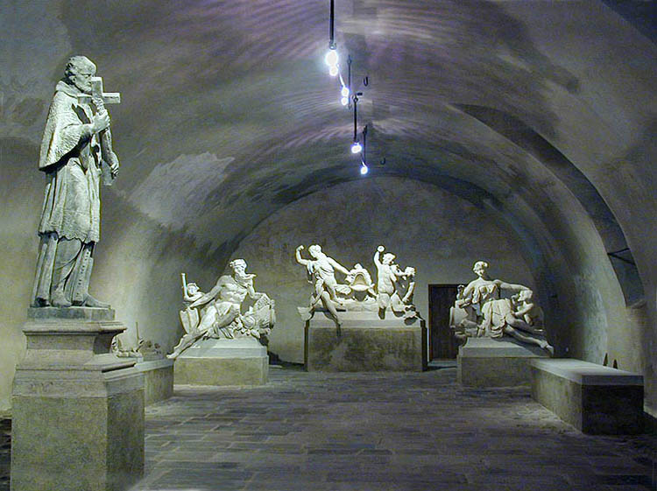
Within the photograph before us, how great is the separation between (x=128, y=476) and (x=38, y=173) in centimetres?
534

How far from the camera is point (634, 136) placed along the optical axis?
8.59m

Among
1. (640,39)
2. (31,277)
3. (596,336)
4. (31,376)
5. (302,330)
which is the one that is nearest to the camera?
(31,376)

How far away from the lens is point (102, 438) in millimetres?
5238

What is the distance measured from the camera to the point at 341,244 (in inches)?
832

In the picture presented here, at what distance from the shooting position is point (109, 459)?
5.30 metres

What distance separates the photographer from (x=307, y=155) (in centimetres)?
1720

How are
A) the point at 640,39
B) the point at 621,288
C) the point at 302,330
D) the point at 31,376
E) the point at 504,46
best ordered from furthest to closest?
the point at 302,330 > the point at 621,288 > the point at 504,46 > the point at 640,39 > the point at 31,376

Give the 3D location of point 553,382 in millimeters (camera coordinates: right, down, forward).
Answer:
(2969, 1818, 9906)

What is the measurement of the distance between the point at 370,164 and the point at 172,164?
7.49 metres

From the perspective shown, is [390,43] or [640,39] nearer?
[640,39]

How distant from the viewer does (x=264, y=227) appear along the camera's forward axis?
21328 mm

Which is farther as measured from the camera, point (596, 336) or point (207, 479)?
point (596, 336)

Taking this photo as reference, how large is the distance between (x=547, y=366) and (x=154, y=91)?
6.64 meters

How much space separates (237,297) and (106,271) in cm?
246

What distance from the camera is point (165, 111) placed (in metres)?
11.3

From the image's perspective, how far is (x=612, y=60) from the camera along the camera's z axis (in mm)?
7547

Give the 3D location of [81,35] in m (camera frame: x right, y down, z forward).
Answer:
(-2.70, -2.29, 8.16)

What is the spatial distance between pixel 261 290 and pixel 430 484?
1541 cm

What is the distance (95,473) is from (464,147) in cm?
1190

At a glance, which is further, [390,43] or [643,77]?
[390,43]

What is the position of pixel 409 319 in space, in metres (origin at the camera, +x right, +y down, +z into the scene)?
(1.81, 1.64, 16.72)

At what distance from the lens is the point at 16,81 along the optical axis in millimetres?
8227
